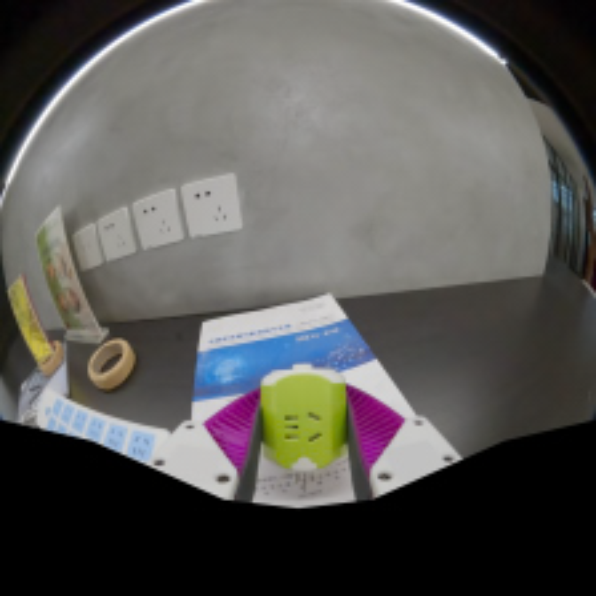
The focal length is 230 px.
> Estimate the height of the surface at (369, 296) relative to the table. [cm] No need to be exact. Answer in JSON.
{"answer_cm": 0}
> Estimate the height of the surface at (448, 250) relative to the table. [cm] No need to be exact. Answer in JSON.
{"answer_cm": 8}
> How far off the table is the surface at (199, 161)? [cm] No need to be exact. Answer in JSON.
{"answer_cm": 26}
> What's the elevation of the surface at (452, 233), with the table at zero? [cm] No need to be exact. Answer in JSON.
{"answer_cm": 11}
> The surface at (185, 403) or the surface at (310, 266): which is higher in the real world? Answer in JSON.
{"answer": "surface at (310, 266)"}
